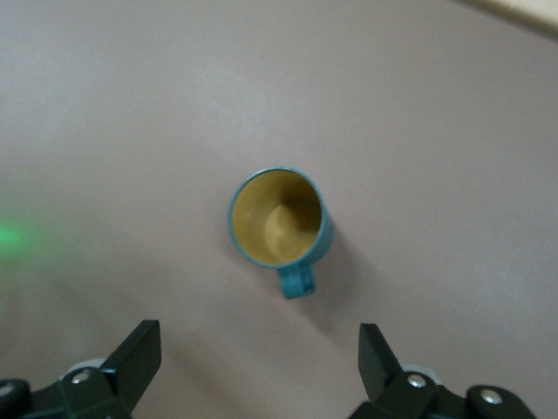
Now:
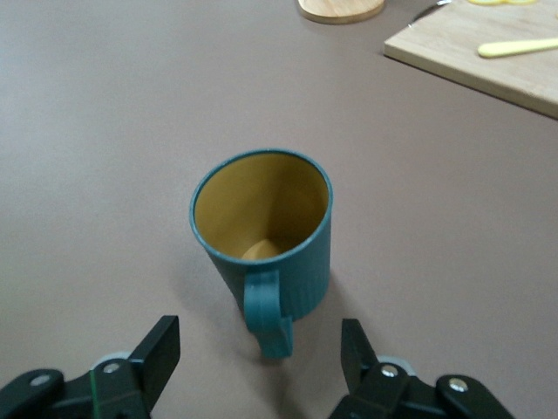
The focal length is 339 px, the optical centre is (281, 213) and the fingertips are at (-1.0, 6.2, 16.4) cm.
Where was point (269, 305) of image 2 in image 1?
[294, 287]
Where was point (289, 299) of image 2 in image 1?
[307, 268]
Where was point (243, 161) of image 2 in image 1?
[257, 178]
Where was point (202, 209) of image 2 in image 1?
[236, 222]
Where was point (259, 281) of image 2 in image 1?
[286, 273]
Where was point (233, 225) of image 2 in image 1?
[254, 211]
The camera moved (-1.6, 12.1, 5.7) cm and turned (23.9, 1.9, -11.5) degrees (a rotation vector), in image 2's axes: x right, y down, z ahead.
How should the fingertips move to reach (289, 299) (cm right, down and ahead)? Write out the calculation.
Same point in image 1: (307, 268)
Lens distortion: small
With the camera's turn undone = (307, 268) rotated by (-23.9, -1.9, 11.5) degrees = (270, 437)
Parallax in y = 437 - 299 = 138 px
Pixels from centre = 437 - 213 = 224 px
Depth = (focal length * move down - pixels from centre * move ahead) / parallax = (339 * 12.1 - 224 * 5.7) / 138 = (4101.9 - 1276.8) / 138 = 2825.1 / 138 = 20.5 cm
Right of the camera = (x - centre x) * depth / focal length = (289 - 281) * 20.5 / 339 = 0.5 cm
Down from the camera = (y - centre y) * depth / focal length = (299 - 213) * 20.5 / 339 = 5.2 cm
From the fingertips = (right, down, depth) - fingertips = (0.5, 5.2, 20.5) - (-1.0, 6.2, 16.4) = (1.5, -1.0, 4.1) cm
If I closed now, would that point be between the fingertips? no
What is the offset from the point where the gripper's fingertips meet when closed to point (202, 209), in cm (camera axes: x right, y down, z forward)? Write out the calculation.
Same point in image 1: (236, 222)
Lens distortion: small
With the camera's turn undone = (236, 222) rotated by (-23.9, -1.9, 11.5) degrees = (203, 362)
Parallax in y = 362 - 209 = 153 px
Pixels from centre = 362 - 213 = 149 px
Depth = (focal length * move down - pixels from centre * move ahead) / parallax = (339 * 12.1 - 149 * 5.7) / 153 = (4101.9 - 849.3) / 153 = 3252.6 / 153 = 21.3 cm
Right of the camera = (x - centre x) * depth / focal length = (202 - 281) * 21.3 / 339 = -5.0 cm
Down from the camera = (y - centre y) * depth / focal length = (209 - 213) * 21.3 / 339 = -0.3 cm
From the fingertips = (right, down, depth) - fingertips = (-5.0, -0.3, 21.3) - (-1.0, 6.2, 16.4) = (-4.0, -6.5, 4.9) cm
If I closed now, would that point be between the fingertips? no
